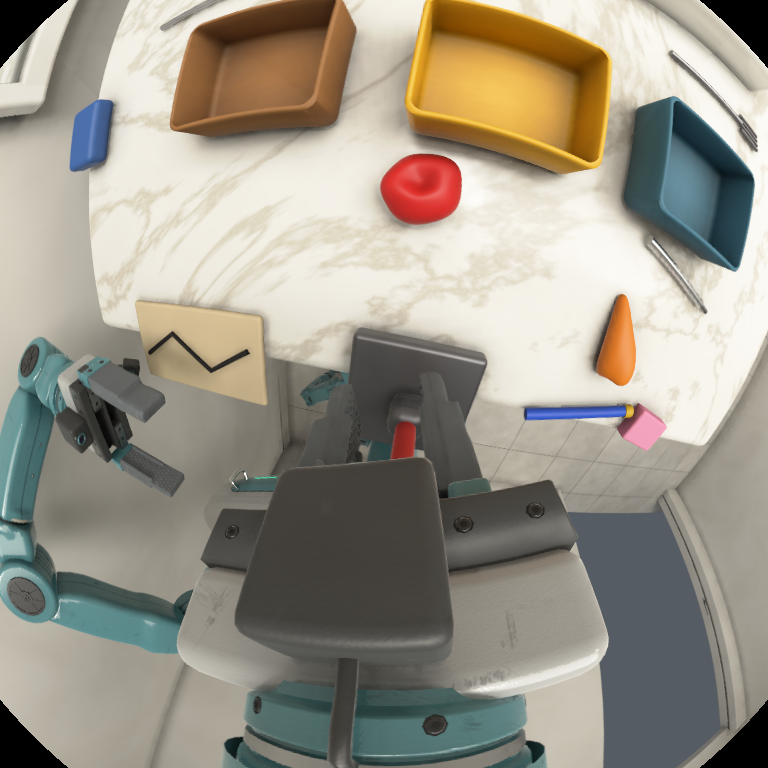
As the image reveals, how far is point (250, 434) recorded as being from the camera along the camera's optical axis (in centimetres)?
110.4

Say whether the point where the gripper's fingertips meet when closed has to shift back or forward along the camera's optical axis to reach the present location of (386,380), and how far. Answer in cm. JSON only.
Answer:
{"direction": "forward", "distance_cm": 8.8}

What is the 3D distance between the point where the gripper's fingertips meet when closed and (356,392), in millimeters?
102

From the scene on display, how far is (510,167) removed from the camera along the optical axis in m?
0.159

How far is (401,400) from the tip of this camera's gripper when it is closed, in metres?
0.076

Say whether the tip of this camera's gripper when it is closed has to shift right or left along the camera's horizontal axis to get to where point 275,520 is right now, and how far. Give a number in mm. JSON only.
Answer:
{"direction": "left", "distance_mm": 22}

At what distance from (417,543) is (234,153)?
0.278m

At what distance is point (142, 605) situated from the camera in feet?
0.815

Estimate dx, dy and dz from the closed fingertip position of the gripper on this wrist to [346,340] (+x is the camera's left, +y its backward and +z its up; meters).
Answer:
(0.035, -0.094, 0.046)

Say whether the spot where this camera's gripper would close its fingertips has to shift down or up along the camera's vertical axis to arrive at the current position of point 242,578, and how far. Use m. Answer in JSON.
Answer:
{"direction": "down", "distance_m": 0.037}

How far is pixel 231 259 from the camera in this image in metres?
0.222

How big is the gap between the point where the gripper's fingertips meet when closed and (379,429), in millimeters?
123

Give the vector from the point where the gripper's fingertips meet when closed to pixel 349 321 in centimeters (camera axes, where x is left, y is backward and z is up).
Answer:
(3.1, -8.4, 6.0)

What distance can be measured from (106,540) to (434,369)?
0.719 m

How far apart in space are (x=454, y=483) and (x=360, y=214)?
19.3 centimetres

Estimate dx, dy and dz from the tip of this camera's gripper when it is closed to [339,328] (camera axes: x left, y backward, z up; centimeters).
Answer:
(4.0, -8.8, 5.5)

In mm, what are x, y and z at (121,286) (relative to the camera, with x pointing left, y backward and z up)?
(312, -246, 116)

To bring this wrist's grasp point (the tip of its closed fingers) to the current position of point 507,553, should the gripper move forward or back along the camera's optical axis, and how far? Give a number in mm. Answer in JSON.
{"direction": "back", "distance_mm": 105}

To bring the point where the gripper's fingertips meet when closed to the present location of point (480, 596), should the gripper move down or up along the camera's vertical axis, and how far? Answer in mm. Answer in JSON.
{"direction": "down", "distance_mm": 32}

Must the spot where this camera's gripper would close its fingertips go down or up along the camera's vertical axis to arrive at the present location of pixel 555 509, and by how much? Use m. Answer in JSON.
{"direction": "down", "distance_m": 0.021}
